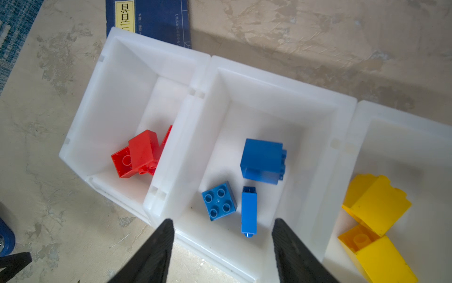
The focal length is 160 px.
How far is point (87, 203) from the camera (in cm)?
24.7
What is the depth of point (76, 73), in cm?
28.3
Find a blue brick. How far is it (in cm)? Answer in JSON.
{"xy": [248, 193], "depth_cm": 17.0}
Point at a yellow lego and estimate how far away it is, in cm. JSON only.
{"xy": [375, 203], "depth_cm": 14.3}
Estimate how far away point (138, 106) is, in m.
0.23
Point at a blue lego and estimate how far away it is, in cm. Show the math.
Location: (262, 165)
Edge pixels: (242, 156), (284, 165)
Size in pixels = sqrt((284 - 242)^2 + (165 - 156)^2) = 43 px
Physical size ≈ 4.4 cm
Depth = focal length * physical size / size in pixels = 160 * 4.4 / 43 = 16.4 cm
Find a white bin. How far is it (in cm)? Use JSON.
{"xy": [399, 145], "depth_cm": 13.5}
